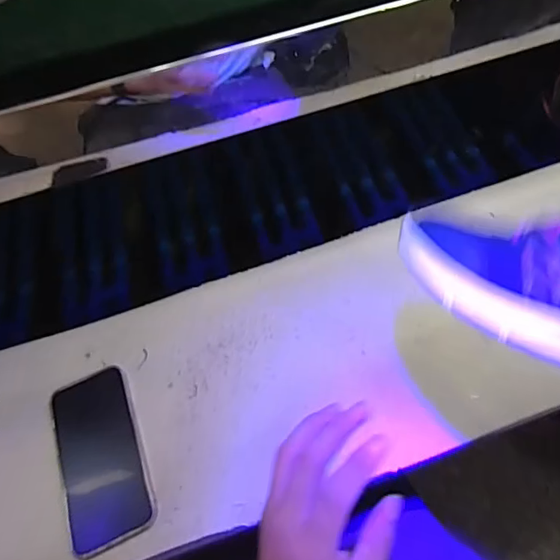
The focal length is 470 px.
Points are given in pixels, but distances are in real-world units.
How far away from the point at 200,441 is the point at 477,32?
76.5cm

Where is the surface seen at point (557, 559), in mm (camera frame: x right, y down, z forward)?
(577, 566, 1045)

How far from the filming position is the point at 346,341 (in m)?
0.55

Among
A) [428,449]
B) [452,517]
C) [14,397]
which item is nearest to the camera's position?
[428,449]

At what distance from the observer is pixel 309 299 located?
1.861 feet

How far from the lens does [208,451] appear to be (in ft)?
1.69

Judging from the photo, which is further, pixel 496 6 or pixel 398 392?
pixel 496 6

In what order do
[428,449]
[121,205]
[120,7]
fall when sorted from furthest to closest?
[121,205] > [428,449] > [120,7]

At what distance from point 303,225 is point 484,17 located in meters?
0.49

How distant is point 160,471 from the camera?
20.03 inches

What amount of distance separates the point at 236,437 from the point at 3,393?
0.26 meters

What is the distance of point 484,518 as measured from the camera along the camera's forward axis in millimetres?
1068

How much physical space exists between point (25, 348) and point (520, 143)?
0.72 metres

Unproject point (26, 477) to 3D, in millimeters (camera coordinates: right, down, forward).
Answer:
(-250, 191, 516)

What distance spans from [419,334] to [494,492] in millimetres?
743

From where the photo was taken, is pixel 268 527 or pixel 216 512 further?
pixel 216 512

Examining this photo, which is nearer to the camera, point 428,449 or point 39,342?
point 428,449

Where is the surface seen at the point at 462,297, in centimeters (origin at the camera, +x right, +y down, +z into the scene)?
(11.1, 0.9, 28.7)

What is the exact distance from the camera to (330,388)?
528mm

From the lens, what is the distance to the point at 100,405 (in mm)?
536

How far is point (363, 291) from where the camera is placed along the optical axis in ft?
1.85

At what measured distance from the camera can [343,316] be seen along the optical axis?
55.7cm

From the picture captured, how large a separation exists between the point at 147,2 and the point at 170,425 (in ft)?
1.34
